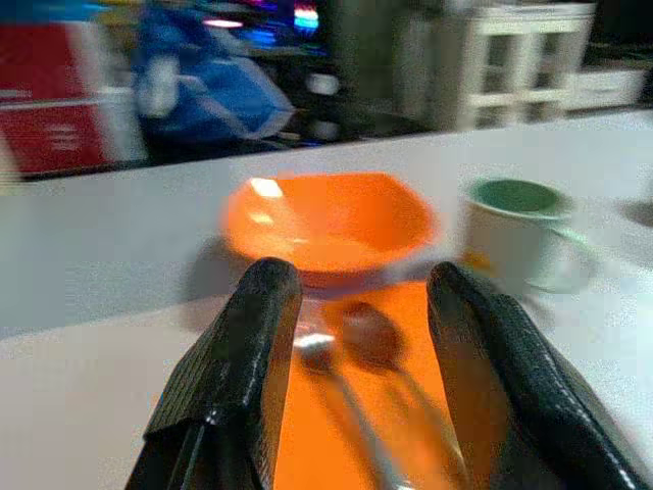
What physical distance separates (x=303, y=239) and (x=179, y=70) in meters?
0.485

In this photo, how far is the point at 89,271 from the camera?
1.303 ft

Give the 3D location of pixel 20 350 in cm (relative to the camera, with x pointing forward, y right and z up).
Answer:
(30.6, -22.8, -7.7)

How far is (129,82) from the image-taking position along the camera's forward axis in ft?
2.271

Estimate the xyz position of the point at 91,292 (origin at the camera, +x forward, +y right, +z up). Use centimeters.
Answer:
(36.7, -21.1, -4.1)

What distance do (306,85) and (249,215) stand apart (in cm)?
68.2

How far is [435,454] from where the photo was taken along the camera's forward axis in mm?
222

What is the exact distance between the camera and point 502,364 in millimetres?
64

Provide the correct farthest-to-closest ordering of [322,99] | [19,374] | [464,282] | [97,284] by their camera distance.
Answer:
[322,99]
[97,284]
[19,374]
[464,282]

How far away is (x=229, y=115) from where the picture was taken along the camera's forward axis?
75.9 centimetres

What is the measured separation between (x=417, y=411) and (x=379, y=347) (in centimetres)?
5.3

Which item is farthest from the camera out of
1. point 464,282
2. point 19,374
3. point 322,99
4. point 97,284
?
point 322,99

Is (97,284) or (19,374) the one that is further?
(97,284)

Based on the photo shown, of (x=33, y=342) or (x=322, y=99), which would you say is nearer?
(x=33, y=342)

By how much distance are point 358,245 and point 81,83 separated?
50.9 cm

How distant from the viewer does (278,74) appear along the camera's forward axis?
38.04 inches

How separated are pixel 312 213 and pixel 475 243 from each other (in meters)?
0.167

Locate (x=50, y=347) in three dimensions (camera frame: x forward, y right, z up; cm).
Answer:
(30.7, -20.7, -7.5)

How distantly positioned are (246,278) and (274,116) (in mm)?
768

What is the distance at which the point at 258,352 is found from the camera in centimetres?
6.5

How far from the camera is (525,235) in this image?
0.317 metres

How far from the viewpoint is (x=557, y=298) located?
0.346 m

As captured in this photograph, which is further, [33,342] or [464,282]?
[33,342]
